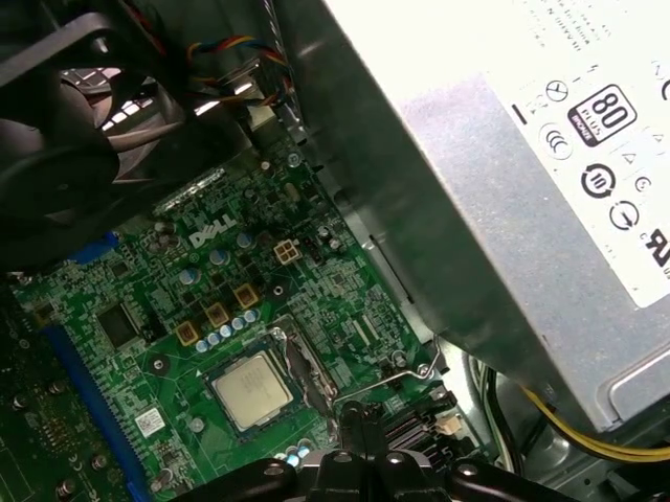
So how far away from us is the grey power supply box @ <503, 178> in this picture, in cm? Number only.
8.0
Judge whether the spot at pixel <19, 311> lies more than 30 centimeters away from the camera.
no
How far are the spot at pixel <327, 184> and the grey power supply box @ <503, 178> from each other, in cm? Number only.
15.7
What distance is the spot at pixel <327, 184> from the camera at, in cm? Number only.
23.1
